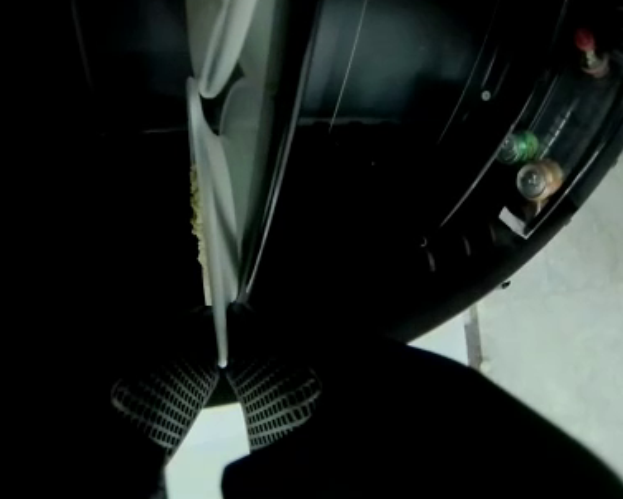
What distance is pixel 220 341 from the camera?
106mm

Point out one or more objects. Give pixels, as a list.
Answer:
- white plate (253, 118)

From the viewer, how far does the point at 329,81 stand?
311 mm

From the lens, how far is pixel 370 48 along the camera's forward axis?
28.9 cm

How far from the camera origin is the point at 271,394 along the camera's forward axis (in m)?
0.093
